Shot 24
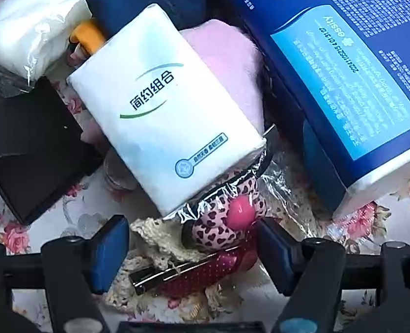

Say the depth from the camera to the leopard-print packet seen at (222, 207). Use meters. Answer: 0.145 m
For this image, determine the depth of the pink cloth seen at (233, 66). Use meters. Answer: 0.173 m
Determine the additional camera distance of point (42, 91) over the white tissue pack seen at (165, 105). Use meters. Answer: 0.079 m
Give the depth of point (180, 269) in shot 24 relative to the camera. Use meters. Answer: 0.144 m
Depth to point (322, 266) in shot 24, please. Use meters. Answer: 0.081 m
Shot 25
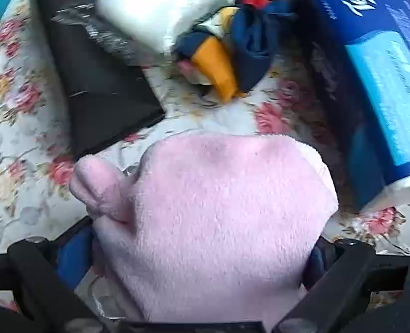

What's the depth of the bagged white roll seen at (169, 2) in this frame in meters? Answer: 0.203 m
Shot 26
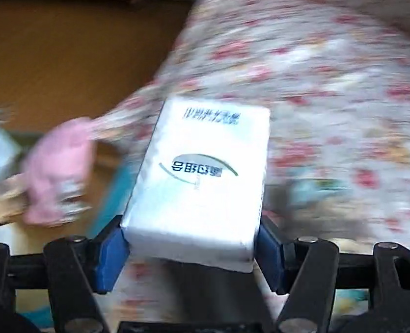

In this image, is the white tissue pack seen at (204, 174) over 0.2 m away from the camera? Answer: no
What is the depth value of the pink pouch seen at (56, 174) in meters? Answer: 0.325 m
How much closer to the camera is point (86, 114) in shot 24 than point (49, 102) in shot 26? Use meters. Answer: 0.894 m
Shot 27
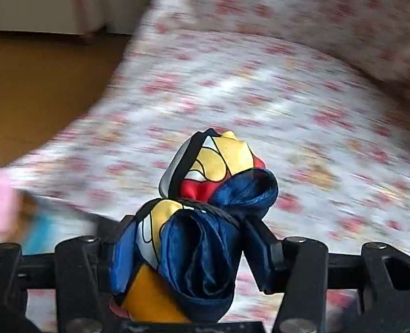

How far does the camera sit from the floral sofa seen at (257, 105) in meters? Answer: 0.503 m
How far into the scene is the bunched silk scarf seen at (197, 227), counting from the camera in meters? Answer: 0.124 m
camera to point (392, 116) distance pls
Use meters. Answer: 0.499 m
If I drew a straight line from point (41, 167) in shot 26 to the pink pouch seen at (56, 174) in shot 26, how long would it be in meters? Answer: 0.018 m
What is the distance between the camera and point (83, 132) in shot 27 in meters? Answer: 0.609 m
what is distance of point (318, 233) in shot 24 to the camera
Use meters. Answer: 0.186 m
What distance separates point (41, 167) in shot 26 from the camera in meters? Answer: 0.327 m
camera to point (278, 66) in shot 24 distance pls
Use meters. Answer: 0.166 m
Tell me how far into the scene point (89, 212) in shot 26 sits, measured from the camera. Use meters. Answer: 0.349 m
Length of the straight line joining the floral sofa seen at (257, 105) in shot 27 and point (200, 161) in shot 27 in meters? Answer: 0.374 m
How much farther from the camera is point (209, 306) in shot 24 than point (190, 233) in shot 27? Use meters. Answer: 0.055 m
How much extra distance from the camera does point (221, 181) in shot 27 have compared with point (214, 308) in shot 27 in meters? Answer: 0.030 m
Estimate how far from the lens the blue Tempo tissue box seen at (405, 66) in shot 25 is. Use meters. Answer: 0.177 m
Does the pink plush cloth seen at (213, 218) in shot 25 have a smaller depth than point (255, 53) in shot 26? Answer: yes
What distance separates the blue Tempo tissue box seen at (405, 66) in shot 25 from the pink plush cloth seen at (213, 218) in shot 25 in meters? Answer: 0.149 m
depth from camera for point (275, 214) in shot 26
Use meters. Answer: 0.320 m
